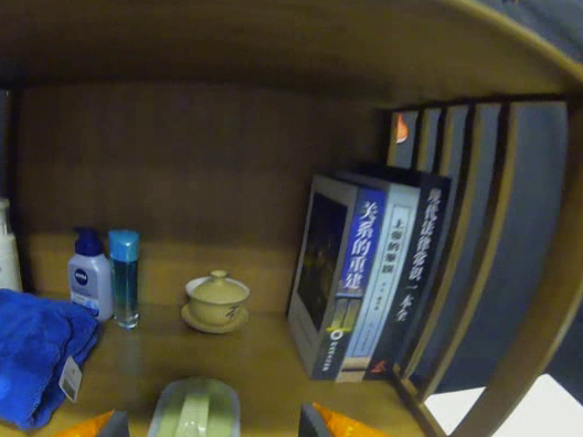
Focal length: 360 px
From the camera's point of view, how much farther is the slim blue bottle at column 125, row 277 than the pale green soap dish at column 193, row 429? (Unit: centimetres) Digits only.
19.8
From where this photo was taken, how far away is the point at column 398, row 286? (Unit: centimetres) Digits only.
36.9
depth of the white pump bottle at column 2, row 247
(Unit: centimetres) Digits only.
35.8
Say which is nearer to the lens: the point at column 23, row 354 or the worktop at column 262, row 360.
point at column 23, row 354
What's the distance from my viewpoint to the saucer at column 215, row 326? (Unit: centimetres) Digits only.
45.2
